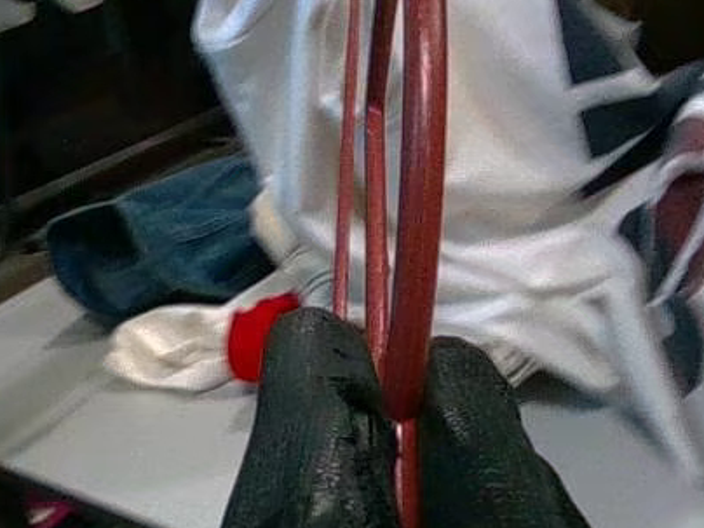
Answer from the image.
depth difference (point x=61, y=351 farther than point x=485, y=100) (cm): 18
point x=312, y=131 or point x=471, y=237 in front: point x=312, y=131
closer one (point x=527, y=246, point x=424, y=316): point x=424, y=316
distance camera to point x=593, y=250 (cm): 33
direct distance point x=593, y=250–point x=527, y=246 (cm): 3
